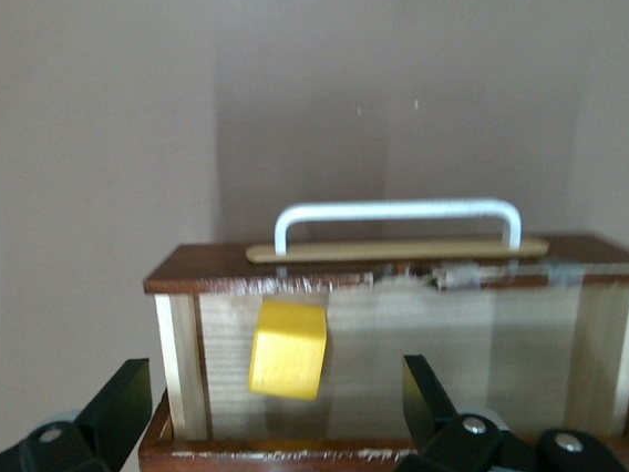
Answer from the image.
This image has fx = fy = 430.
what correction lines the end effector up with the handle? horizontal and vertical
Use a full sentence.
The lateral and vertical move bringing the gripper in line with the handle is 11.5 cm right and 4.7 cm up.
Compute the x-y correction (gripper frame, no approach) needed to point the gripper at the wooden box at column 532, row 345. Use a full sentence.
To line the gripper up with the wooden box at column 532, row 345 in its own frame, it should move 19.3 cm right and 6.9 cm down.
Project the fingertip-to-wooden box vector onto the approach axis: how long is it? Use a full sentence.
Counting only the direction the gripper points, the wooden box is ahead of the jaw tips by 16.7 cm.
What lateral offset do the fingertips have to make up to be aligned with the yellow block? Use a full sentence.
The lateral offset of the yellow block from the gripper fingertips is 0.3 cm right.
